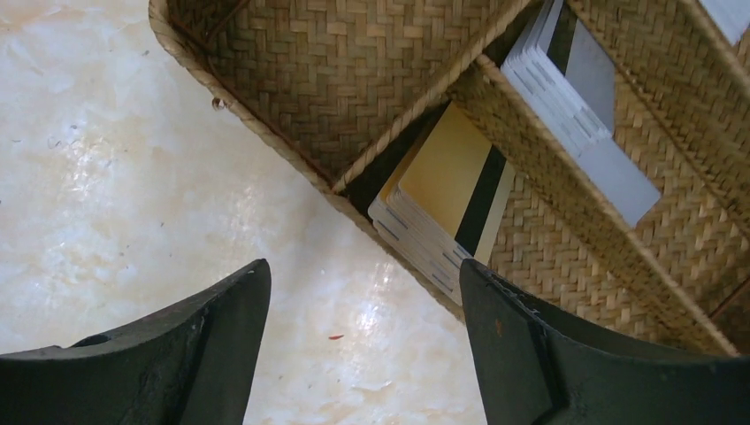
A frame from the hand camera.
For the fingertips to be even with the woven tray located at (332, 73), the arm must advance 0.111 metres.
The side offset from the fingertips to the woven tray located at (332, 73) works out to 0.019 metres to the left.
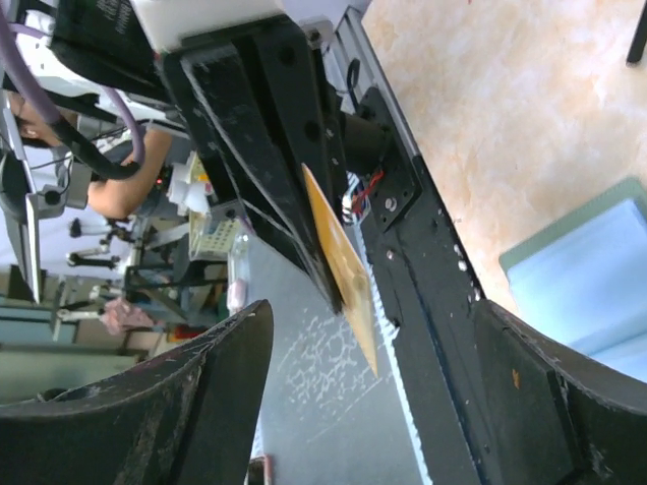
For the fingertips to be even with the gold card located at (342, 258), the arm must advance 0.025 metres.
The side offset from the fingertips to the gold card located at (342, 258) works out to 0.013 metres to the left.
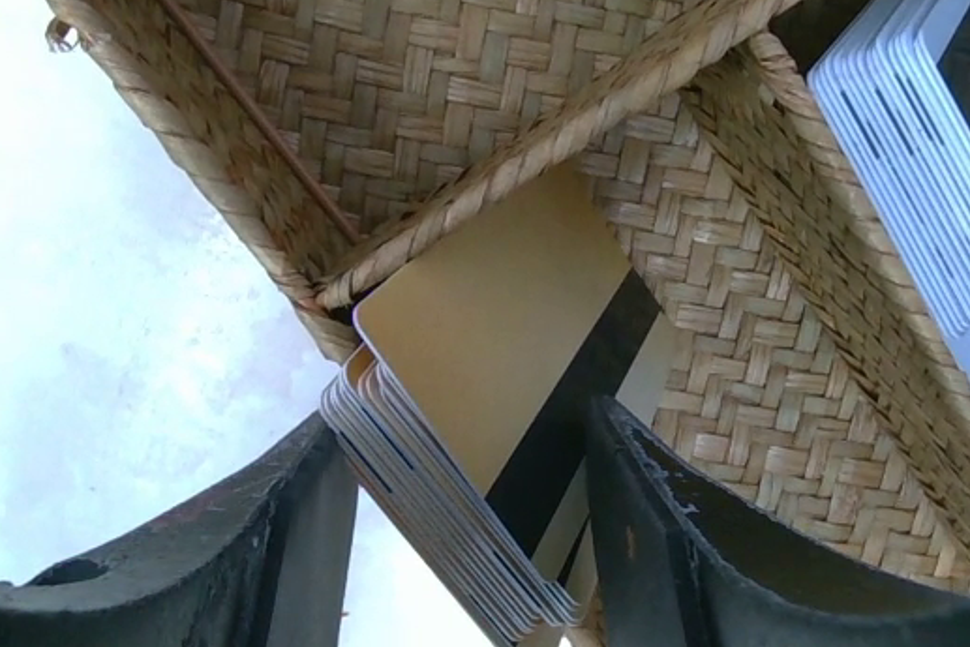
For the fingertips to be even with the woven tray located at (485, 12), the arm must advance 0.081 metres.
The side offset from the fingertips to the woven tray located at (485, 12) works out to 0.002 metres to the right.
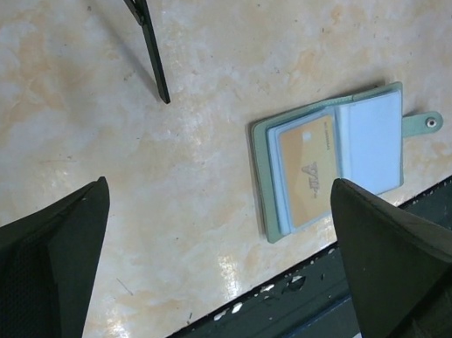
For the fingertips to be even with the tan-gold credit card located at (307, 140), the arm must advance 0.115 metres.
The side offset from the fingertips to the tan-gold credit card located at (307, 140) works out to 0.070 metres to the right.
